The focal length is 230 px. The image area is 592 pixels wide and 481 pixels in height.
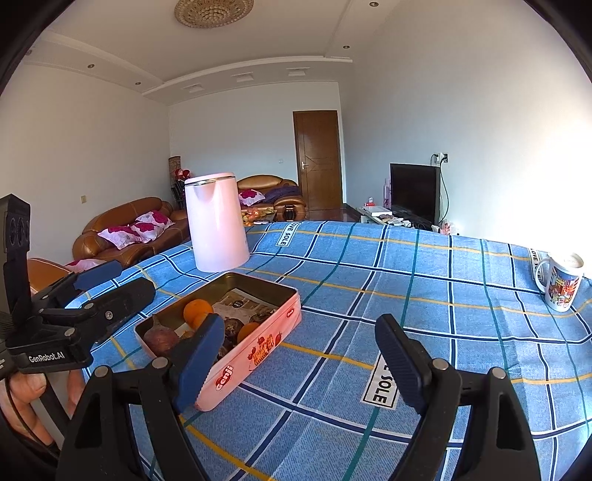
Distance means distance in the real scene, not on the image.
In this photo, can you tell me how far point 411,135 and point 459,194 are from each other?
86.1 centimetres

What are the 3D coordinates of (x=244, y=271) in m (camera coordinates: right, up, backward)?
(-0.117, -0.034, -0.483)

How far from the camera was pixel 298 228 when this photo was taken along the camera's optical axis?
575mm

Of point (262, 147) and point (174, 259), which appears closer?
point (174, 259)

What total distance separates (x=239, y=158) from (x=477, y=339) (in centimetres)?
448.7

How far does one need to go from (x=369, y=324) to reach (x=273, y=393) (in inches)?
6.25

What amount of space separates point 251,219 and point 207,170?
262.0 cm

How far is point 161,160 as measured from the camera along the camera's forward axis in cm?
353.2

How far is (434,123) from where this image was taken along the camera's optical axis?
4.521 feet

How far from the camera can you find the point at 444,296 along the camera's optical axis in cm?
32.3

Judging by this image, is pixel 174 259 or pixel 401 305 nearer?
pixel 401 305

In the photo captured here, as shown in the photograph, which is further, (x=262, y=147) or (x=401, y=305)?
(x=262, y=147)

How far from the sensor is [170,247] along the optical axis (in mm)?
2279

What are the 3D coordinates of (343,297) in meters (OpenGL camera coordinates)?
(0.073, -0.069, -0.362)

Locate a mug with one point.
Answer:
(562, 283)

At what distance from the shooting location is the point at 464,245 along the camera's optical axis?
39.0 cm

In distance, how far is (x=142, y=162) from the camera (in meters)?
2.97

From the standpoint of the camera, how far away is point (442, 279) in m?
0.36
